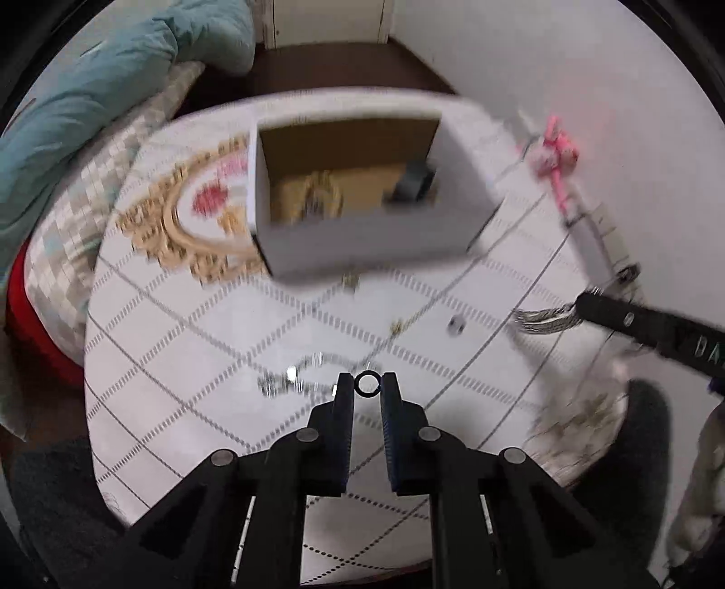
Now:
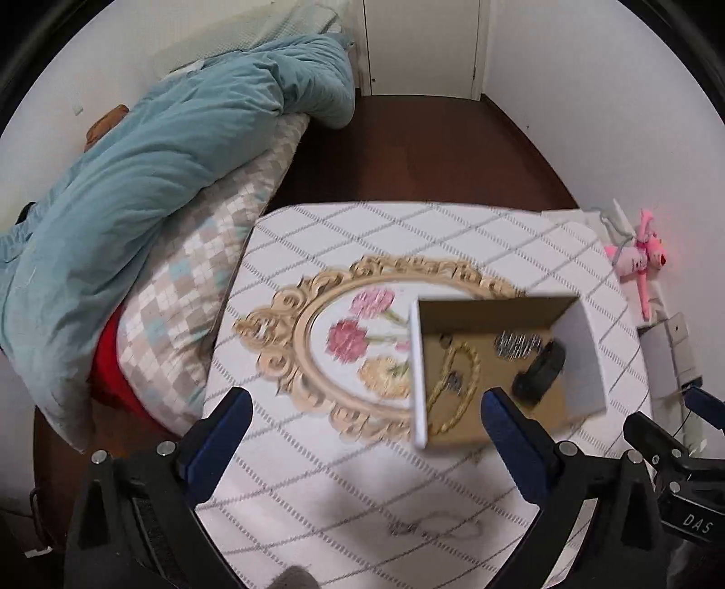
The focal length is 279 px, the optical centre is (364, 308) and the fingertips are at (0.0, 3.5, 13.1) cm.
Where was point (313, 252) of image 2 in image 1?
[187, 145]
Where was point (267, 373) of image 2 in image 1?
[138, 247]
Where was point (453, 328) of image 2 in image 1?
[310, 163]
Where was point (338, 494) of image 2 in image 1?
[203, 352]
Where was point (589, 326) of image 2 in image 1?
[456, 135]
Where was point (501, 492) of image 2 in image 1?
[397, 326]
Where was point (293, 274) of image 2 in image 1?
[168, 165]
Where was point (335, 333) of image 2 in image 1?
[199, 197]
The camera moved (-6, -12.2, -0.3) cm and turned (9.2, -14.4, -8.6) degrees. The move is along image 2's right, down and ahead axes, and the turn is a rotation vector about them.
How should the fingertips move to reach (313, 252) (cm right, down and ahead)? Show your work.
Same point in image 1: (187, 145)
Lens distortion: too large to triangulate
Estimated depth: about 34.8 cm
Right of the camera: about -6.6 cm
Down from the camera: about -7.2 cm
From the fingertips = (right, down, depth) - fingertips = (-6.6, -7.2, 34.8) - (0.0, 3.5, 13.1) = (-6.6, -10.7, 21.7) cm
Would closing now pinch that exact spot? no
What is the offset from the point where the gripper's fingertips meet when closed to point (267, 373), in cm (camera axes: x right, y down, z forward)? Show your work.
Same point in image 1: (138, 247)
Lens distortion: too large to triangulate
Estimated depth: about 27.5 cm
Right of the camera: about -10.3 cm
Down from the camera: about 6.8 cm
From the fingertips = (right, down, depth) - fingertips = (-10.3, 6.8, 27.5) - (0.0, 3.5, 13.1) = (-10.3, 3.3, 14.4) cm
Would closing now pinch that exact spot? no
